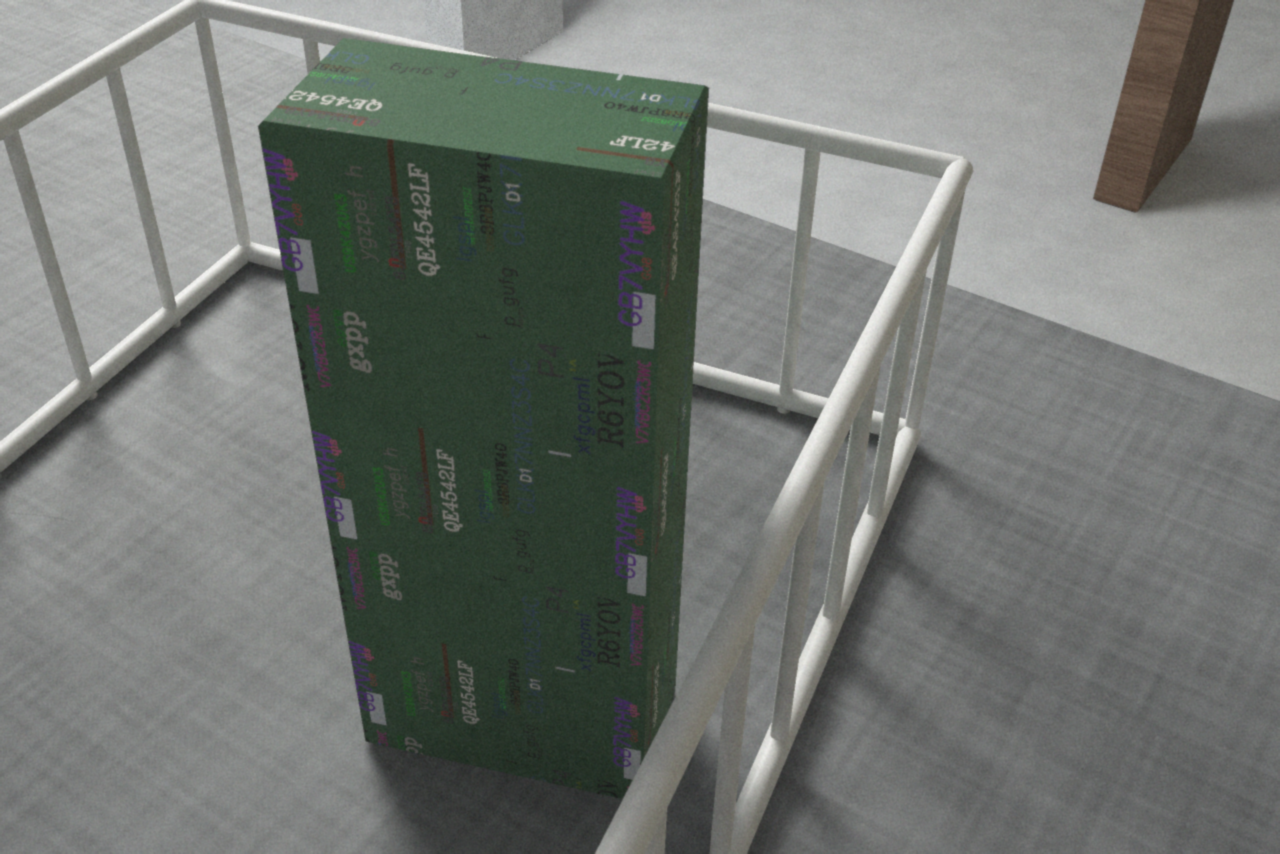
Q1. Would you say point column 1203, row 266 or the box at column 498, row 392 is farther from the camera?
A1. point column 1203, row 266

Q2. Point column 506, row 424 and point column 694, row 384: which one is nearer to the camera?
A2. point column 506, row 424

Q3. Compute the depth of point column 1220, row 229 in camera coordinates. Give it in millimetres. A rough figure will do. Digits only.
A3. 1862

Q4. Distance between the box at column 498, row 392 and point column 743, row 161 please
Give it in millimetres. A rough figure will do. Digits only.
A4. 1738

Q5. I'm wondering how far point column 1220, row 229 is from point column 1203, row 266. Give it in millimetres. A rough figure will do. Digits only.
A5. 104

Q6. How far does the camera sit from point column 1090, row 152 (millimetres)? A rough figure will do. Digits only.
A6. 2018

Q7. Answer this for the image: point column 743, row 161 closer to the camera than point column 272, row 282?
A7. No.

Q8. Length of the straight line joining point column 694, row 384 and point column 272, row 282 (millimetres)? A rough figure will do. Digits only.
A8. 178

